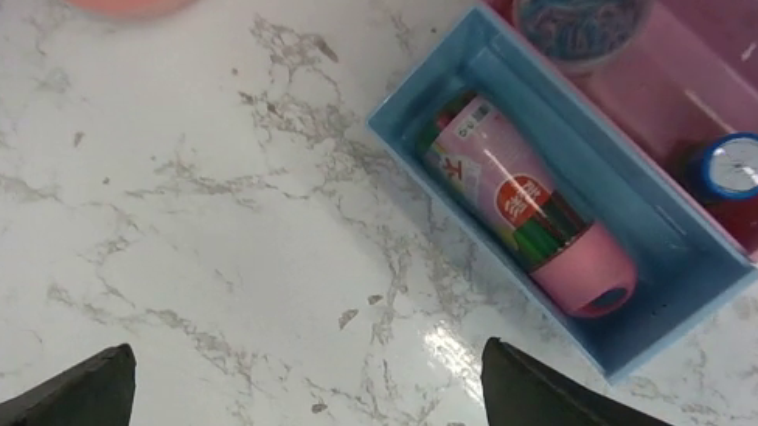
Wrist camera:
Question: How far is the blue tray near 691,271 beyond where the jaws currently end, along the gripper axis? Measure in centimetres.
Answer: 11.0

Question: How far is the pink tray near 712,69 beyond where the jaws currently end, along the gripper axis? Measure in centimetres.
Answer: 19.9

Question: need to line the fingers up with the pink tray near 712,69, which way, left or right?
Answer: right

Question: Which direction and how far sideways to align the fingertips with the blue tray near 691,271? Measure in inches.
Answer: 7.4 right

